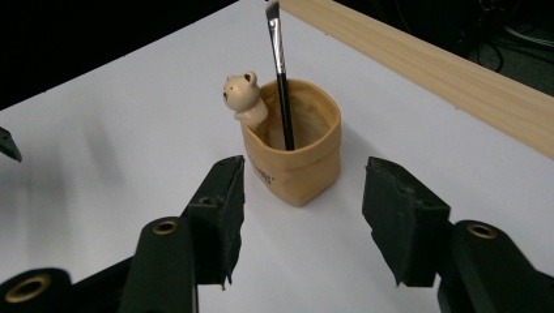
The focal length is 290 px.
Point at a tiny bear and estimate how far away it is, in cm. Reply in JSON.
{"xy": [243, 101], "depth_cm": 19.5}
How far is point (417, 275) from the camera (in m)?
0.077
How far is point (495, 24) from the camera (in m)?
1.230
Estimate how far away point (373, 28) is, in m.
0.423
